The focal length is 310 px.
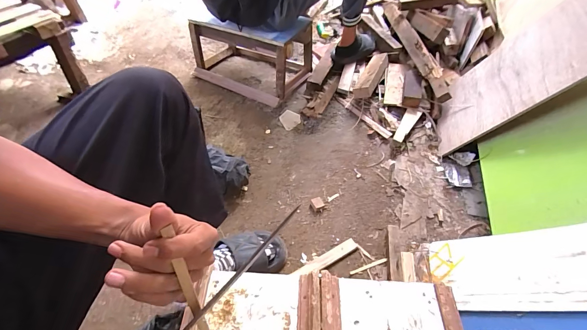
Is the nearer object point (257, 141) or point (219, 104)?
point (257, 141)

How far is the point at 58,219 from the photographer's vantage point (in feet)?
1.05

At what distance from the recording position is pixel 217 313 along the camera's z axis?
16.63 inches

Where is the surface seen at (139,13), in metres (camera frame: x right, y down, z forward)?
(-0.833, -0.818, 1.652)

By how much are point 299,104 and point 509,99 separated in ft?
2.25

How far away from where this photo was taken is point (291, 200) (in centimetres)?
91.0

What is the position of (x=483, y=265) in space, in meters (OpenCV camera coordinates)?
(0.434, 0.230, 0.699)

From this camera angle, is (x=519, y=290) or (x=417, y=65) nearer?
(x=519, y=290)

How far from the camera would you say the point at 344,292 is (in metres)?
0.45

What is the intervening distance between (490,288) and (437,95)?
76.3 cm

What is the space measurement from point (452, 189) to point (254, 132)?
2.234 feet

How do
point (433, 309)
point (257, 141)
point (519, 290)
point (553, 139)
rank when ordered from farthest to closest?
point (257, 141)
point (553, 139)
point (519, 290)
point (433, 309)

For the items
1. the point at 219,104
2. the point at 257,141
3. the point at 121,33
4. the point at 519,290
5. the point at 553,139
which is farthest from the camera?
the point at 121,33

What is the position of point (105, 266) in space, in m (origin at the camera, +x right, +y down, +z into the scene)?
(-0.244, 0.131, 0.396)

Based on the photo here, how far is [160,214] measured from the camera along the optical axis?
0.823ft

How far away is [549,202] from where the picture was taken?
28.85 inches

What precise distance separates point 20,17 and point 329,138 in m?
1.06

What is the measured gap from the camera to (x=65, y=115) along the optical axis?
390 millimetres

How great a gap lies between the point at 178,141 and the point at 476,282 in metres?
0.69

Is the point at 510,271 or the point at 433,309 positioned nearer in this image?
the point at 433,309

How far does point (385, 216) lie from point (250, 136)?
527mm

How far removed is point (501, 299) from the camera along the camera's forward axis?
0.63m

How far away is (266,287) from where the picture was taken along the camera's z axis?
1.474 ft
